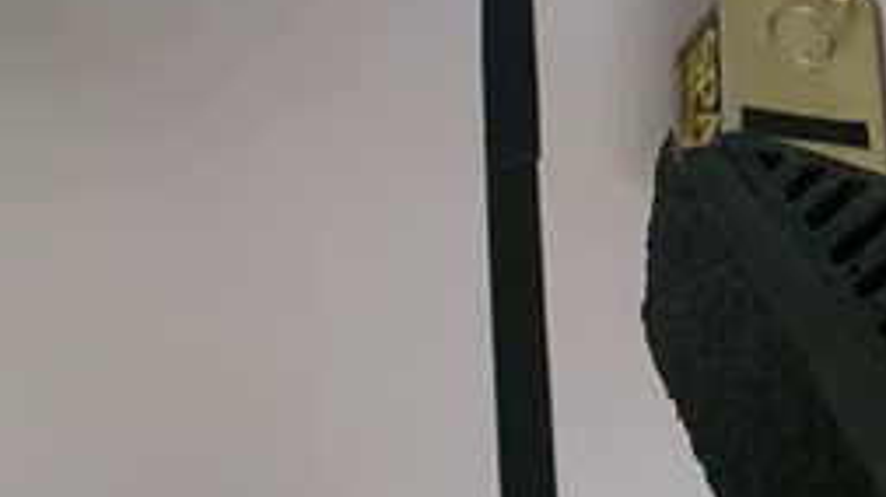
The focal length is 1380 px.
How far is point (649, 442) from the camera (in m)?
0.435
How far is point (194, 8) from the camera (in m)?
0.489
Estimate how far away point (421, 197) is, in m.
0.465
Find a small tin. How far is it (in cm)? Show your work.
Location: (786, 57)
Endpoints: (683, 45), (884, 74)
Span in pixels = sqrt((884 - 683)**2 + (74 - 45)**2) = 203 px
Physical span ~ 6.4 cm
Depth = focal length * physical span / span in pixels = 1380 * 6.4 / 203 = 43.5 cm
